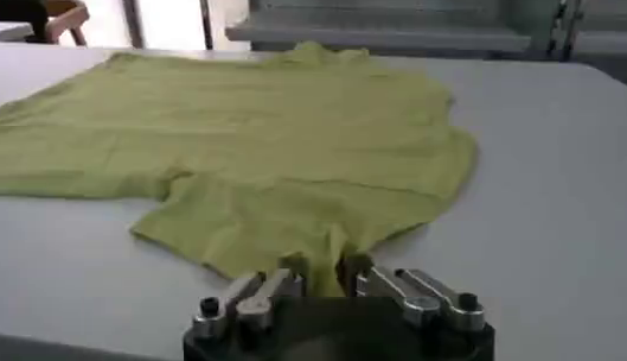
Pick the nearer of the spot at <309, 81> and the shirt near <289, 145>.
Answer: the shirt near <289, 145>
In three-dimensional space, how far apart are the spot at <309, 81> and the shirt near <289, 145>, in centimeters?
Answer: about 20.2cm
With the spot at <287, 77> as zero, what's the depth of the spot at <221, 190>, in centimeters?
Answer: about -26.4cm
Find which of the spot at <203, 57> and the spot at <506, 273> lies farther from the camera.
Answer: the spot at <203, 57>
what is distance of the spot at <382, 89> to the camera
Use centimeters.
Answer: about 50.7cm
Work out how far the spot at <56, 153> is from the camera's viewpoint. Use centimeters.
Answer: about 35.4cm
